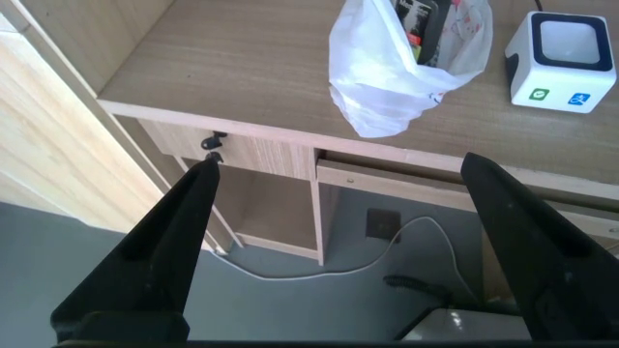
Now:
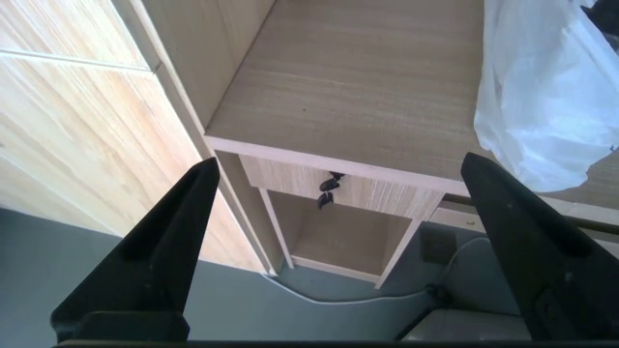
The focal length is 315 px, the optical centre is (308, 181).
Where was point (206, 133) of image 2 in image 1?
[98, 97]
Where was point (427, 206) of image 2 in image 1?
[307, 164]
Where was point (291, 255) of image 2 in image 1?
[236, 233]
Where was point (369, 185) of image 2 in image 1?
[251, 144]
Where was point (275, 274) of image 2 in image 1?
[224, 252]
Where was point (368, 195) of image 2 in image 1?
[256, 156]
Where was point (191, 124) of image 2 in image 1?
[79, 87]
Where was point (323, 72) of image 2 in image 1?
[214, 44]
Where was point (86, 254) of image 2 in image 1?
[46, 237]
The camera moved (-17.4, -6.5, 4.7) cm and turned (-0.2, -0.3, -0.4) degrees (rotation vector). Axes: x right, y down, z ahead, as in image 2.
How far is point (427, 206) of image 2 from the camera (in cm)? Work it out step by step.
Match in image 1: (307, 164)
Lens distortion: small
With the camera's turn undone = (307, 164) rotated by (0.2, 0.3, 0.4) degrees = (309, 163)
Parallax in x = 309 − 427 = -118 px
Pixels from centre = 309 − 308 = 1 px
Depth = (focal length × move right − pixels from centre × move ahead) ÷ parallax = (315 × (-17.4) − 1 × 4.7) ÷ (-118) = (-5481 − 4.7) ÷ (-118) = -5485.7 ÷ (-118) = 46.5 cm
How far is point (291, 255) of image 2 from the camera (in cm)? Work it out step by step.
Match in image 1: (236, 233)
Lens distortion: small
With the camera's turn undone = (236, 233) rotated by (0.2, 0.3, 0.4) degrees = (237, 231)
Parallax in x = 237 − 291 = -54 px
Pixels from centre = 237 − 308 = -71 px
Depth = (focal length × move right − pixels from centre × move ahead) ÷ parallax = (315 × (-17.4) − (-71) × 4.7) ÷ (-54) = (-5481 − (-333.7)) ÷ (-54) = -5147.3 ÷ (-54) = 95.3 cm
